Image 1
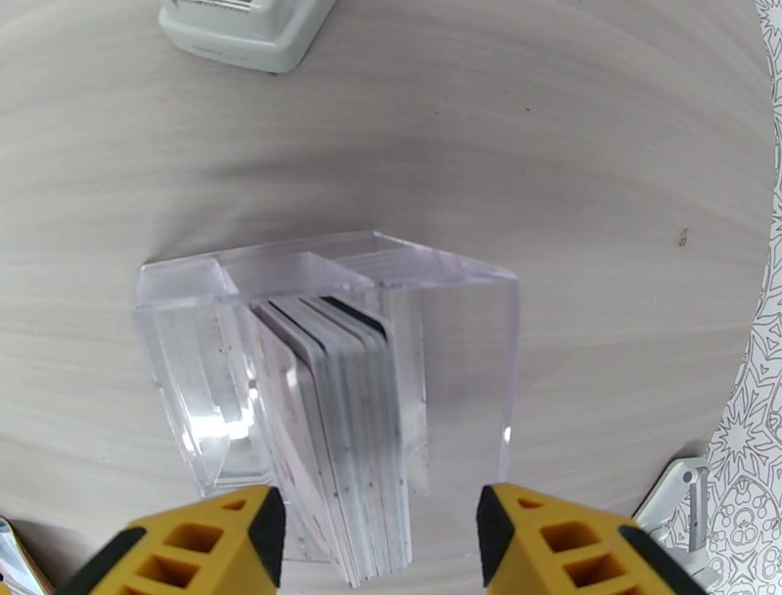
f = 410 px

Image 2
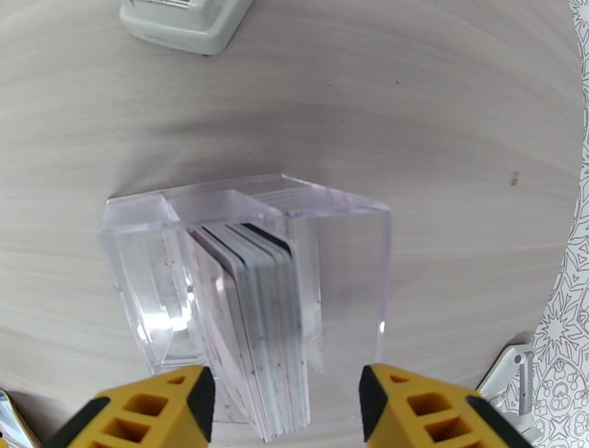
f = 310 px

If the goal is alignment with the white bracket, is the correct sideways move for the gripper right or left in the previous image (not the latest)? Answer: left
